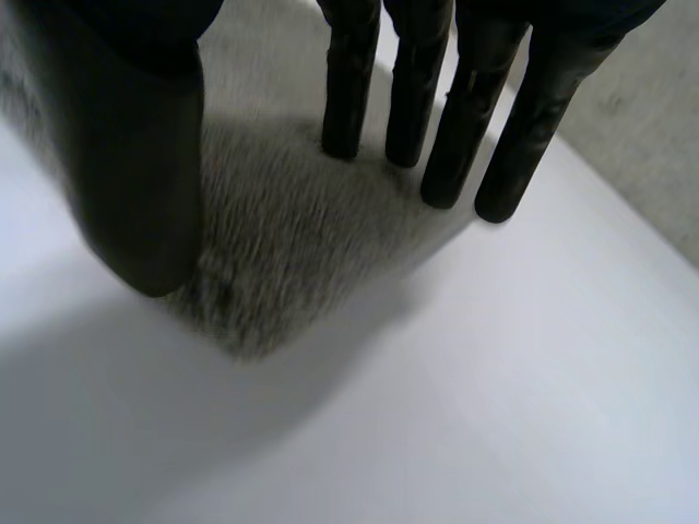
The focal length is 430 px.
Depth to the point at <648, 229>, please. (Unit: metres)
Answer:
roughly 0.54 m
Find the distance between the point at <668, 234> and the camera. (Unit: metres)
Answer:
roughly 0.56 m
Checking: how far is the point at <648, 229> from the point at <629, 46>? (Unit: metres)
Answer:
roughly 0.23 m
